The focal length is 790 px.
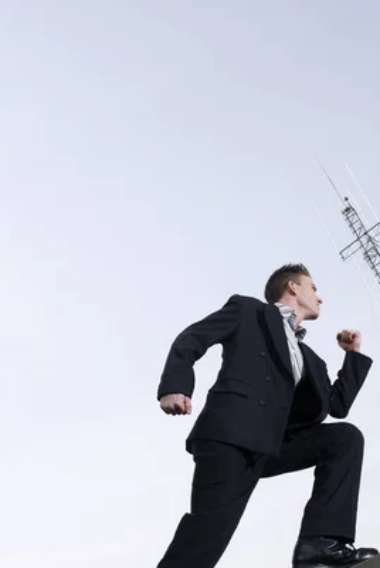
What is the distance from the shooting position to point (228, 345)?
3405 mm

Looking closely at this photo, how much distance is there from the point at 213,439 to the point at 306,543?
596mm

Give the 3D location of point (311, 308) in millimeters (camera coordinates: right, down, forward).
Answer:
(572, 119, 3772)

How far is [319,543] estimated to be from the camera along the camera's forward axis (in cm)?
318

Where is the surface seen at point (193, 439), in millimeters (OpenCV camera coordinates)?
(15, 622, 3162)

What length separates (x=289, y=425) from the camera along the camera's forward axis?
345 cm

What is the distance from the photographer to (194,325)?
132 inches

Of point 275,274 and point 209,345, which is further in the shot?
point 275,274

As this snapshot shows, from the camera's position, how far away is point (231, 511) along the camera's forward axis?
9.68ft

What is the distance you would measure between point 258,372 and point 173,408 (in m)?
0.46

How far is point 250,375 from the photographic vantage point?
329 centimetres

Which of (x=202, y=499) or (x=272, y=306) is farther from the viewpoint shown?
(x=272, y=306)

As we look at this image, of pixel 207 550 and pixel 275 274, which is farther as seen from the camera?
pixel 275 274

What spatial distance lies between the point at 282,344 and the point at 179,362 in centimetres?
53

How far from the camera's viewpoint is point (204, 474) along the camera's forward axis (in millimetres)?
3022

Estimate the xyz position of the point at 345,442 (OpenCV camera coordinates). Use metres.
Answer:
(0.65, 0.67, 3.36)

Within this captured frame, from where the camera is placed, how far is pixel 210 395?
10.7ft

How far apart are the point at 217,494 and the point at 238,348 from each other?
66cm

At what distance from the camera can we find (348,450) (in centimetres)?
334

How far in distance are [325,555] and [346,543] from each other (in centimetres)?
13

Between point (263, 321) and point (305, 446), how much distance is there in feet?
1.86
